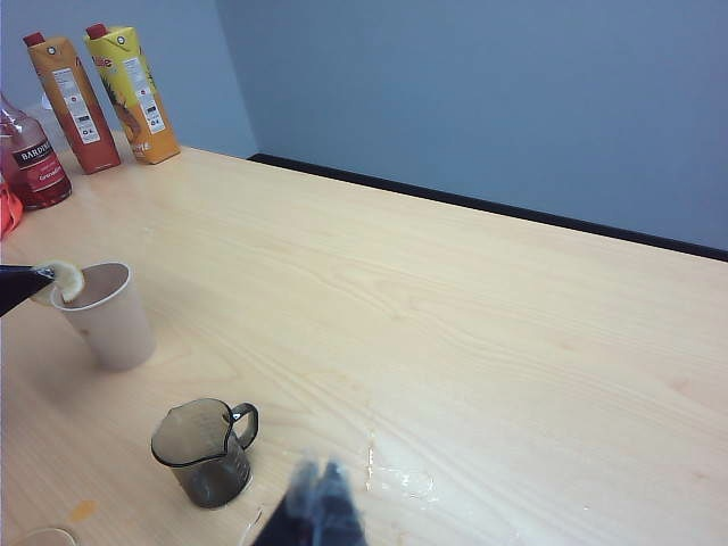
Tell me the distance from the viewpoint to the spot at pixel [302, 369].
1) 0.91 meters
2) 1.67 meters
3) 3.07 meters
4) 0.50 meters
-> 4)
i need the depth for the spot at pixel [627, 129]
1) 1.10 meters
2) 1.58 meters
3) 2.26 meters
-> 2)
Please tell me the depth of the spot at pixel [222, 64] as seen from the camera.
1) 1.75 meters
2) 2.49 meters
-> 2)
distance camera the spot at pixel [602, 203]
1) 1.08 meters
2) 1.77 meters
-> 2)
